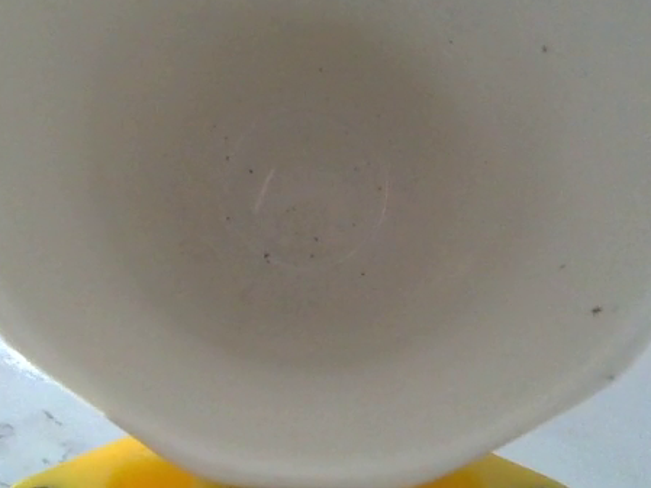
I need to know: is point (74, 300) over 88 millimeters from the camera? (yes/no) No.
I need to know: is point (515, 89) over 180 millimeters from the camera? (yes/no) No.
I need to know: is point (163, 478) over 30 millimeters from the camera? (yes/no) Yes.
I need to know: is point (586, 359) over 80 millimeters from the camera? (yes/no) No.
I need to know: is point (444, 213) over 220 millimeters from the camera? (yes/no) No.
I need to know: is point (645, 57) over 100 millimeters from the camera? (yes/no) No.
